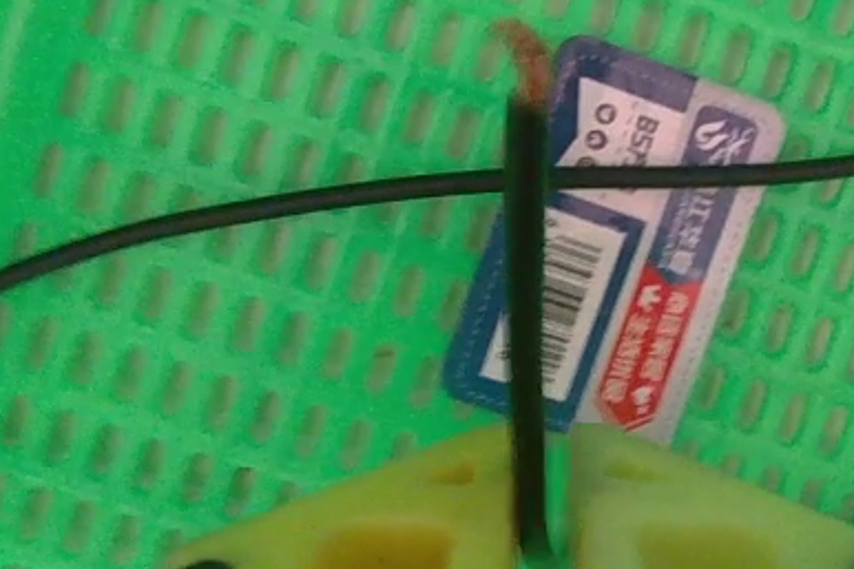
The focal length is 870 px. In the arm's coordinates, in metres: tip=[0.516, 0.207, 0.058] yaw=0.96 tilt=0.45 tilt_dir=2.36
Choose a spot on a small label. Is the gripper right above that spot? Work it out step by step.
Small label: at (638, 273)
Going straight down, the gripper lands at: (526, 387)
Offset right in the picture ≈ 0.015 m
Offset up in the picture ≈ 0.017 m
Picture right, in the arm's axes = (cos(yaw), sin(yaw)) = (cos(0.96), sin(0.96)) = (0.574, 0.819)
Picture up, in the arm's axes = (-sin(yaw), cos(yaw)) = (-0.819, 0.574)
Move = offset right · picture right + offset up · picture up = 0.015 · (0.574, 0.819) + 0.017 · (-0.819, 0.574) = (-0.005, 0.022) m
Goal = tip + move = (0.516, 0.207) + (-0.005, 0.022) = (0.511, 0.229) m
Length of the move = √((-0.005)² + 0.022²) = 0.023 m
Lined up (within 0.02 m)? 0.023 ≥ 0.02, so no
